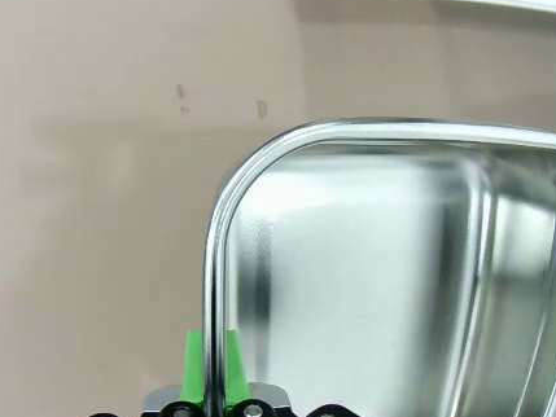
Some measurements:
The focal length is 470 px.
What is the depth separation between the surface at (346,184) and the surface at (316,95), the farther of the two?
12.5 cm
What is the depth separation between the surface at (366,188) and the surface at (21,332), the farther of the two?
10.7 cm
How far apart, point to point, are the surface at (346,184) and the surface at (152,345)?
21.1 cm
